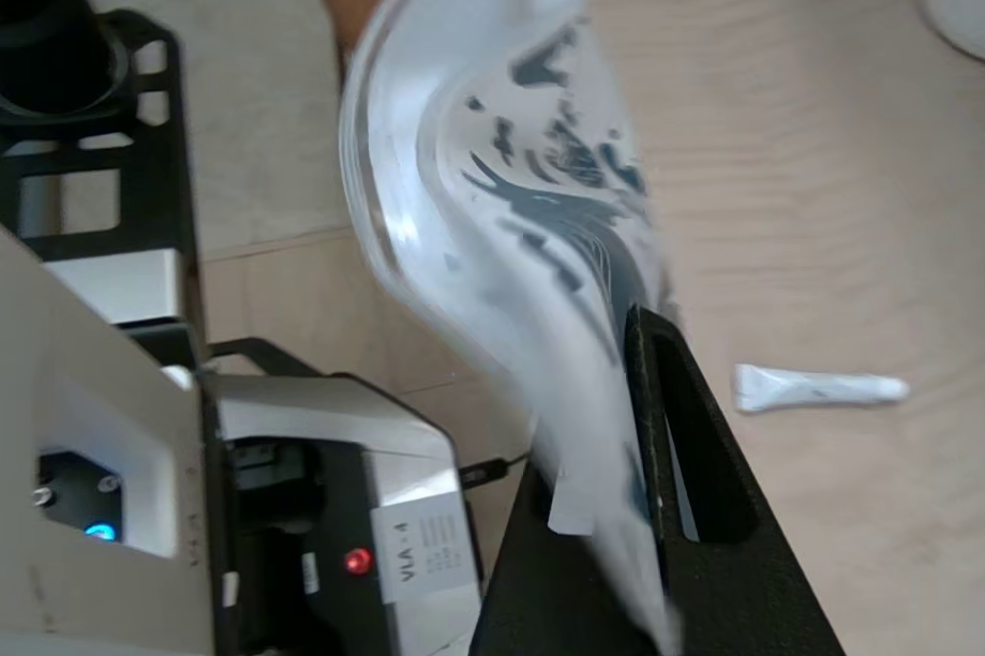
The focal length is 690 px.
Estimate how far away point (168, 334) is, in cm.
44.9
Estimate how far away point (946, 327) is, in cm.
32.5
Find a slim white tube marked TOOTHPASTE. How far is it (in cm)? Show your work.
Position in the image: (769, 388)
Edges: (735, 388), (908, 388)
Size in pixels = 908 - 735 = 173 px
True size ≈ 7.7 cm
Distance from the camera = focal length × true size / size in pixels = 690 × 7.7 / 173 = 30.7 cm
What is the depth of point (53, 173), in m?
0.486
